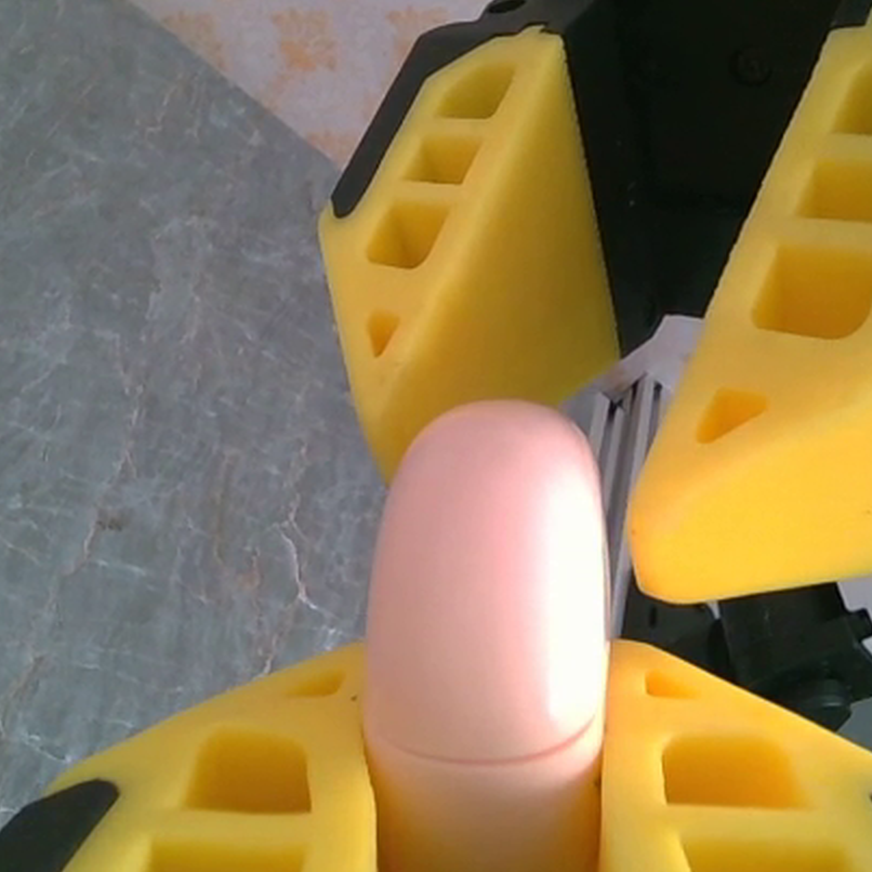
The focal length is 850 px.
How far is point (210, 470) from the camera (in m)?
0.411
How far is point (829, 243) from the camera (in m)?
0.082
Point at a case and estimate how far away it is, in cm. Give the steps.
Pixel: (490, 613)
Edges: (366, 648), (609, 648)
Apparent span = 609 - 366 = 243 px
Actual span ~ 1.9 cm
Depth = focal length * actual span / apparent span = 850 * 1.9 / 243 = 6.6 cm
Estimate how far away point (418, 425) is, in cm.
10.2
